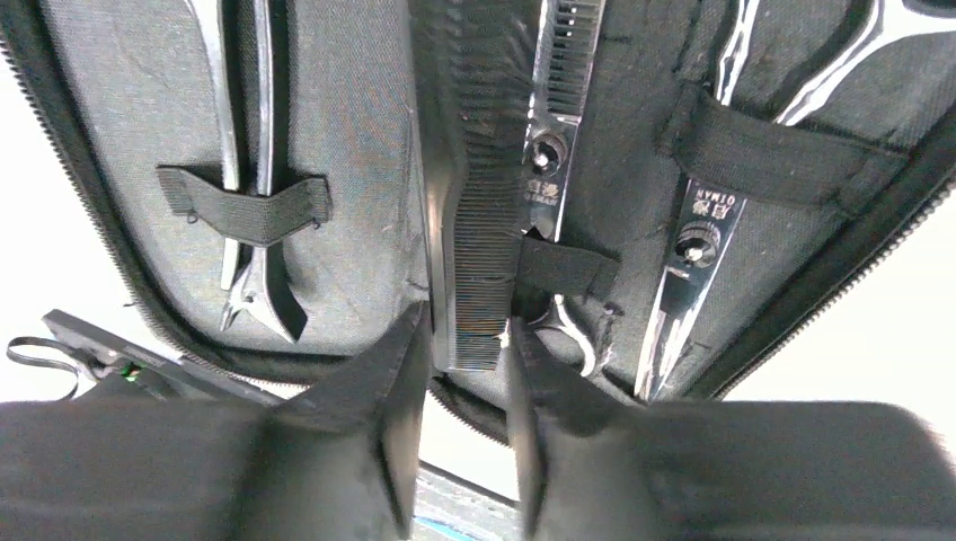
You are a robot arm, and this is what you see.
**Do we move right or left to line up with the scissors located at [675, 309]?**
It's right for the scissors located at [675, 309].

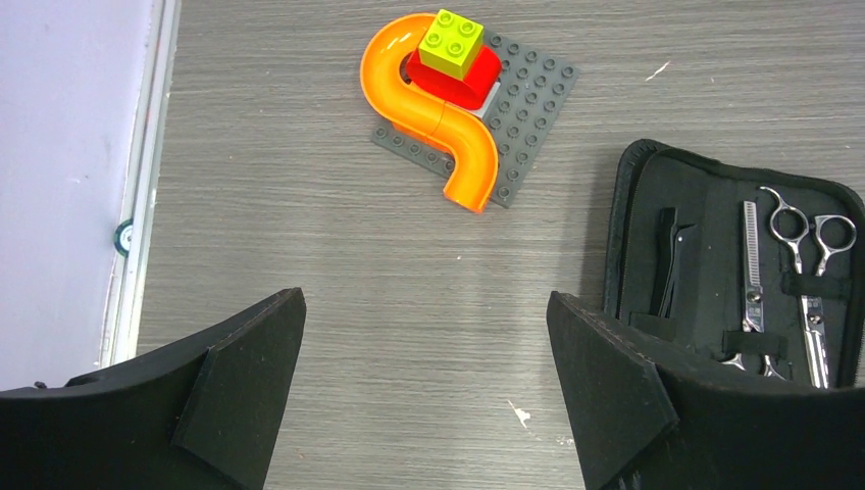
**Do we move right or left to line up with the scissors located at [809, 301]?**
It's right for the scissors located at [809, 301].

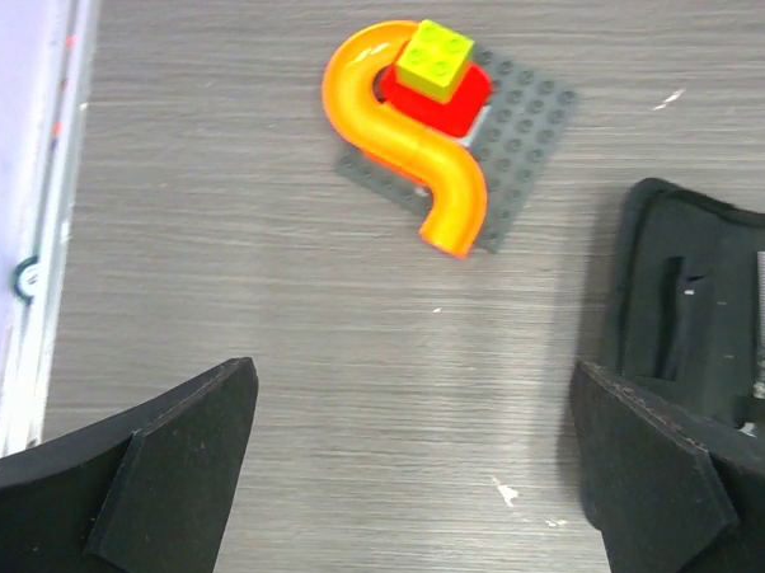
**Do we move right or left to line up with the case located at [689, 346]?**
It's right for the case located at [689, 346].

